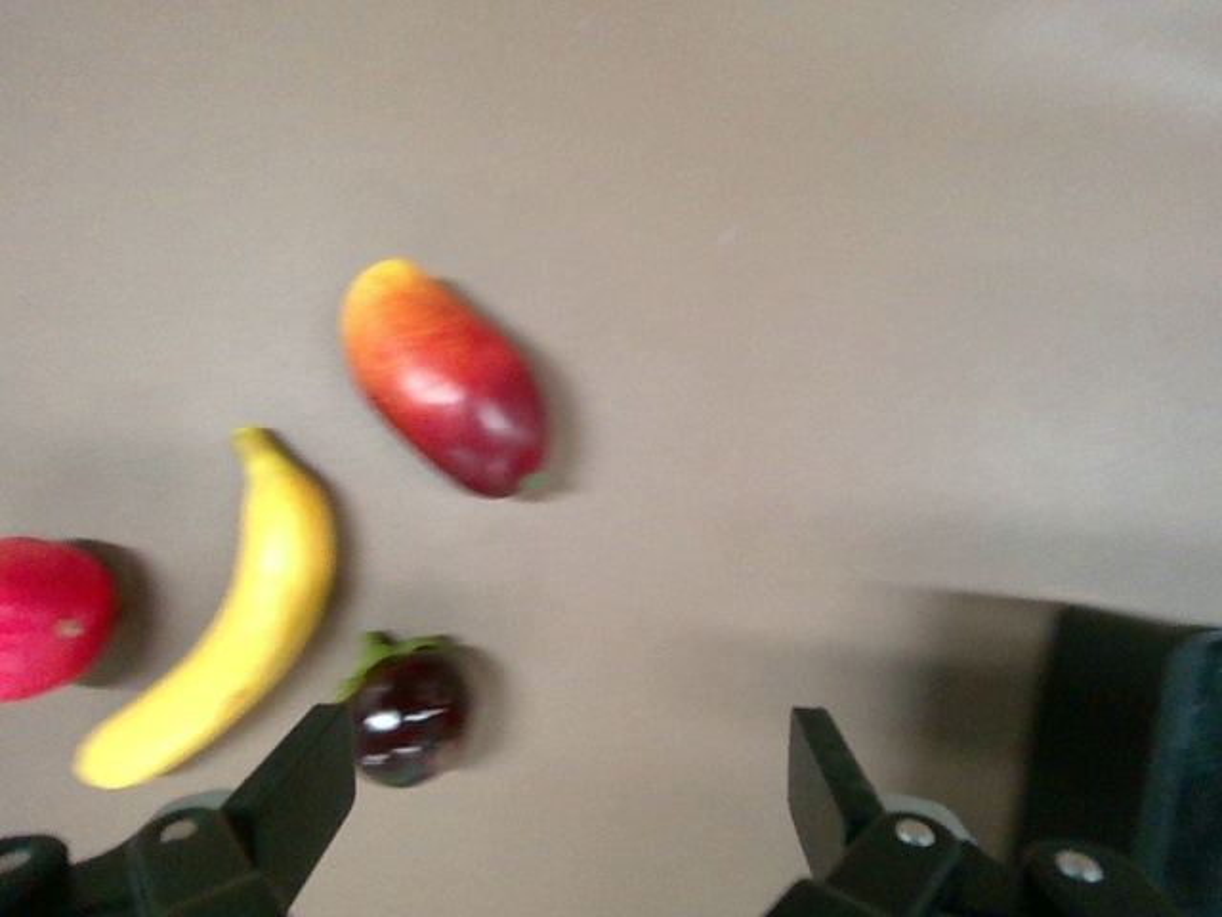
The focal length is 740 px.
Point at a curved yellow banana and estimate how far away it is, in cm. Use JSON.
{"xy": [264, 621], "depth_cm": 33.8}
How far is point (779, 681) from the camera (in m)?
0.35
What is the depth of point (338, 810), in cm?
14.4
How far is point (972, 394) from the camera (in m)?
0.34
